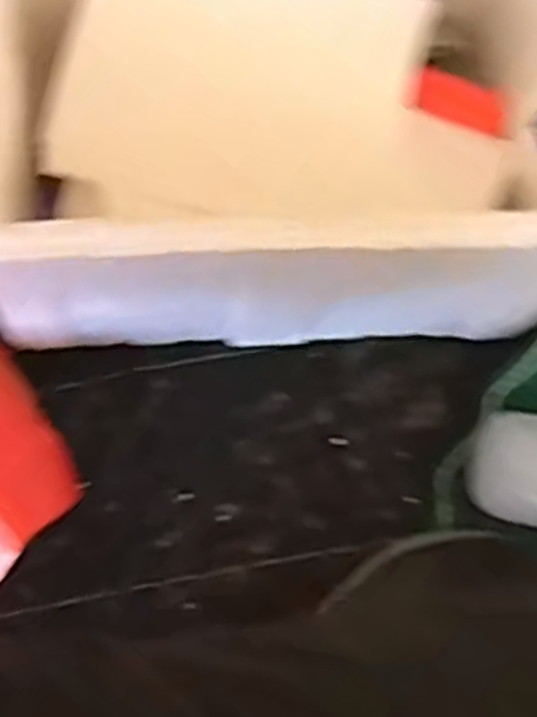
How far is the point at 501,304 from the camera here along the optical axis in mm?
800

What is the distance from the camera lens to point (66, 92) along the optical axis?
72.7 centimetres

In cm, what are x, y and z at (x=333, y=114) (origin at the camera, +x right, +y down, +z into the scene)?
(5.3, -20.1, 76.9)

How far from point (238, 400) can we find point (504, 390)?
230 mm

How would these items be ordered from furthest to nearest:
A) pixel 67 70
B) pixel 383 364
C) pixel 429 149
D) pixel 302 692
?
1. pixel 383 364
2. pixel 429 149
3. pixel 67 70
4. pixel 302 692

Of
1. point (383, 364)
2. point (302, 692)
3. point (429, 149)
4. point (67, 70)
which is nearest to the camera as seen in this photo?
point (302, 692)

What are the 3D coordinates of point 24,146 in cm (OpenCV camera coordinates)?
(-18.6, -16.2, 69.2)

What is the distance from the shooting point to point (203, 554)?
32.38 inches

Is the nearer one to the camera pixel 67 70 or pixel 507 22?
pixel 67 70

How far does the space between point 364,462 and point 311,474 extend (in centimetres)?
4.9

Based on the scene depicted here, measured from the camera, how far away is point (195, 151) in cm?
76.5

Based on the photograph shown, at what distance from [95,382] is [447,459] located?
318 millimetres

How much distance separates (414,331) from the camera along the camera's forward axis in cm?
85.8

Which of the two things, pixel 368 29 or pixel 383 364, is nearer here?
pixel 368 29

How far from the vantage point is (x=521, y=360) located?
2.716 feet

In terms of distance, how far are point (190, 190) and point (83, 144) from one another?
9.6cm

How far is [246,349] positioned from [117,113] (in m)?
0.243

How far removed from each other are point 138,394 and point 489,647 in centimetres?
53.8

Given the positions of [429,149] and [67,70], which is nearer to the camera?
[67,70]

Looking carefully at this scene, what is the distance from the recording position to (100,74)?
731 mm

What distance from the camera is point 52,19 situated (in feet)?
2.296

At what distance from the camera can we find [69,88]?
727 mm

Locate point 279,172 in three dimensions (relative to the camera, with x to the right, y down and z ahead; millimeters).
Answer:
(9, -155, 777)
